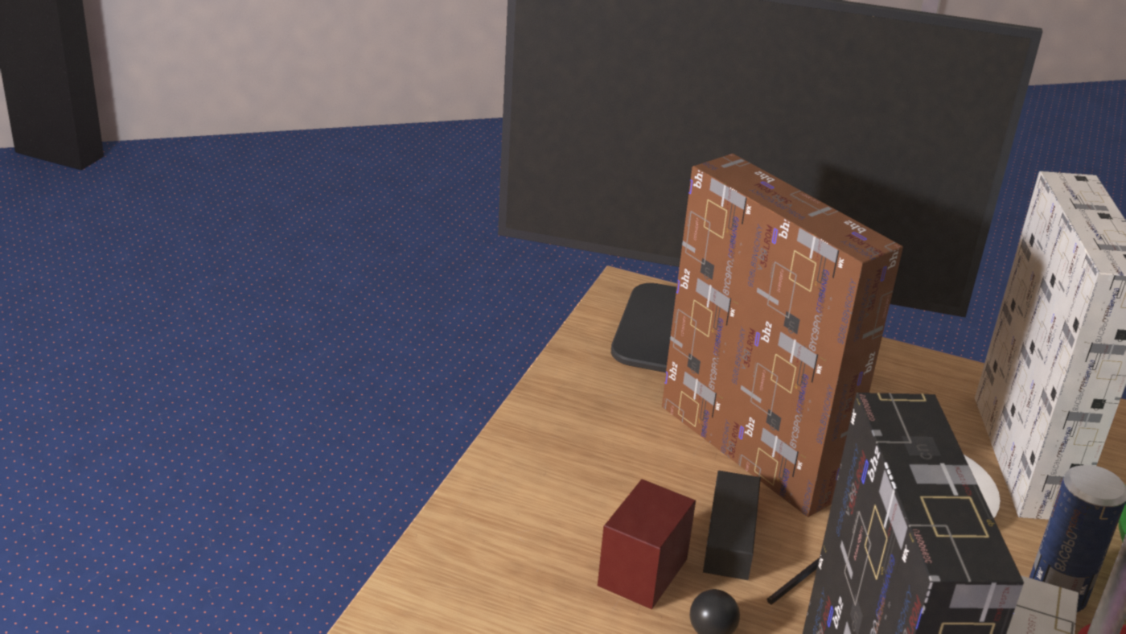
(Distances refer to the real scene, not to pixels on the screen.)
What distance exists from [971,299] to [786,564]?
1789 mm

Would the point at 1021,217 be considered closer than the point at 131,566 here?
No

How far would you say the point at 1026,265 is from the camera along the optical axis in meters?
1.330

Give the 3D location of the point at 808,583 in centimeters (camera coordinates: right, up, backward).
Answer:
(22.1, -24.0, -120.7)

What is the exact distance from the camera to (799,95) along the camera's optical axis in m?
1.350

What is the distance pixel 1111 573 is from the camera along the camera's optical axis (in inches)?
35.72

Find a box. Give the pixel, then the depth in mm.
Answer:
[1058,341], 1232 mm

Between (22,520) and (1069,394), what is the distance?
1.610 m

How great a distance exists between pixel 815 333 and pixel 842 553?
0.275 m

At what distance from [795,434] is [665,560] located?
195 mm

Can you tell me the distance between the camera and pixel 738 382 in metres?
1.303

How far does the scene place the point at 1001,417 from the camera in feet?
4.500

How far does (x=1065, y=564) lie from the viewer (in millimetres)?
1163

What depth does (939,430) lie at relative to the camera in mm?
917

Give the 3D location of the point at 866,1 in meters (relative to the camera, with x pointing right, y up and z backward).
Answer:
(0.815, 0.847, -3.595)

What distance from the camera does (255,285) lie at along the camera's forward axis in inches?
107.70

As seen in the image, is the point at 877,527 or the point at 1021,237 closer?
the point at 877,527

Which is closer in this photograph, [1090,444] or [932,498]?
[932,498]
